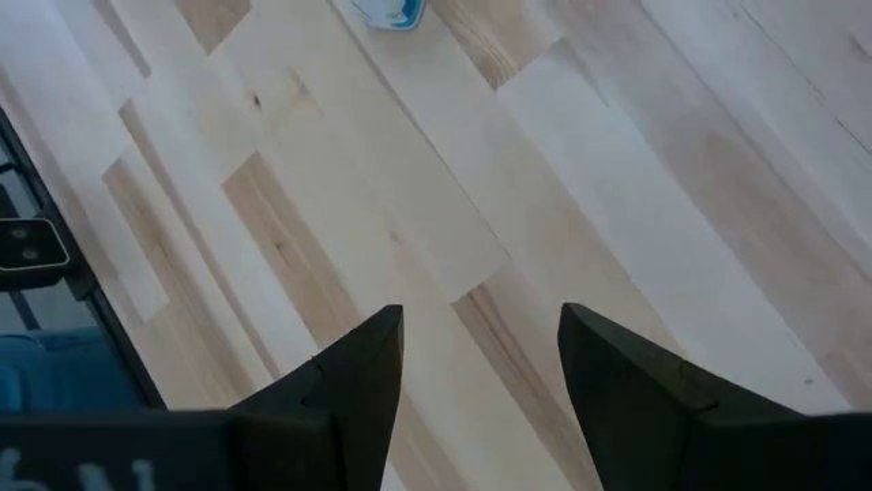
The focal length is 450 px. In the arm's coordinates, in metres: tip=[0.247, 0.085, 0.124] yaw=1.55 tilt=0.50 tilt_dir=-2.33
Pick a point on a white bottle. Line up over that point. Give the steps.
White bottle: at (403, 19)
Going straight down, the gripper lands at: (559, 278)
Gap right in the image: about -0.081 m
Gap up in the image: about 0.139 m
Image right, in the arm's axes = (cos(yaw), sin(yaw)) = (cos(1.55), sin(1.55)) = (0.021, 1.000)
Image up, in the arm's axes = (-sin(yaw), cos(yaw)) = (-1.000, 0.021)
Move = gap right * image right + gap up * image up = -0.081 * (0.021, 1.000) + 0.139 * (-1.000, 0.021) = (-0.141, -0.078) m
Goal = tip + move = (0.247, 0.085) + (-0.141, -0.078) = (0.106, 0.007) m
Length of the move = sqrt((-0.141)^2 + (-0.078)^2) = 0.161 m
Lined up to begin with (within 0.02 m)? 0.161 >= 0.02, so no
